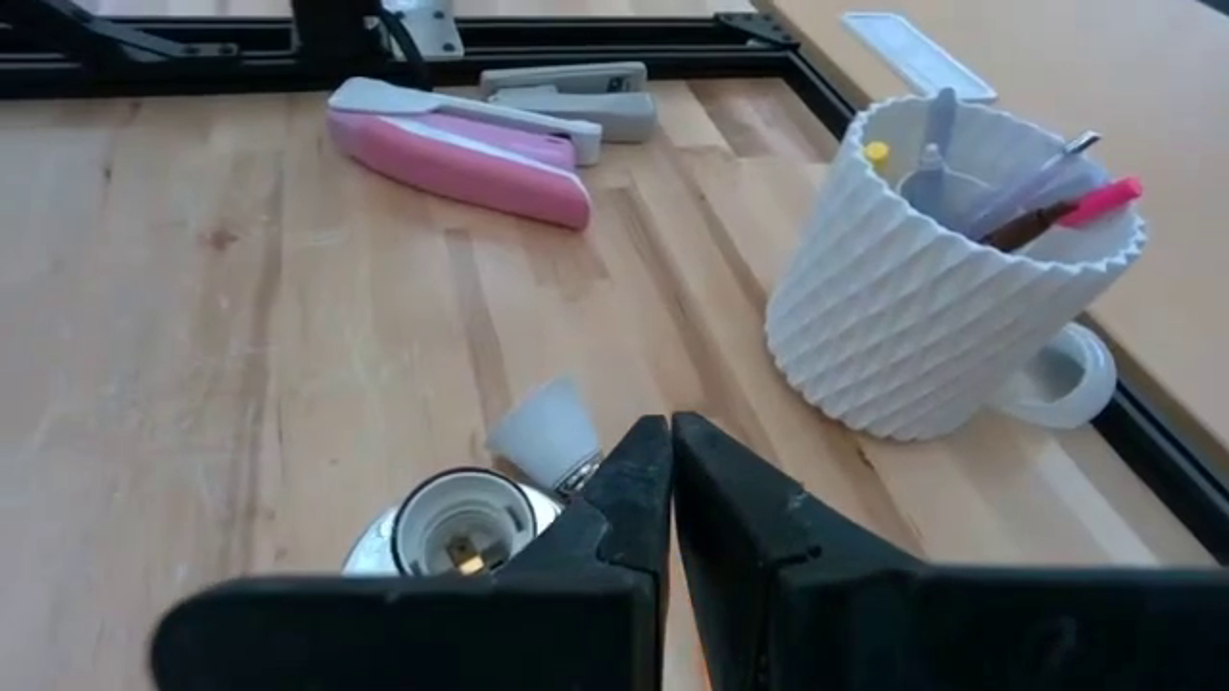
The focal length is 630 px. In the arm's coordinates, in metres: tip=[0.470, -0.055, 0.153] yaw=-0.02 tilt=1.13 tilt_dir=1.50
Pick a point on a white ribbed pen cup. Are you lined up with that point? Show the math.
White ribbed pen cup: at (915, 315)
Where the gripper would land if lowered vertically: below the picture
Offset right in the picture ≈ 0.115 m
Offset up in the picture ≈ 0.113 m
Picture right, in the arm's axes = (cos(yaw), sin(yaw)) = (cos(-0.02), sin(-0.02)) = (1.000, -0.020)
Picture up, in the arm's axes = (-sin(yaw), cos(yaw)) = (0.020, 1.000)
Move = offset right × picture right + offset up × picture up = 0.115 × (1.000, -0.020) + 0.113 × (0.020, 1.000) = (0.117, 0.111) m
New position = tip + move = (0.470, -0.055) + (0.117, 0.111) = (0.587, 0.056) m
Length of the move = √(0.117² + 0.111²) = 0.161 m
Lined up (within 0.02 m)? 0.161 ≥ 0.02, so no
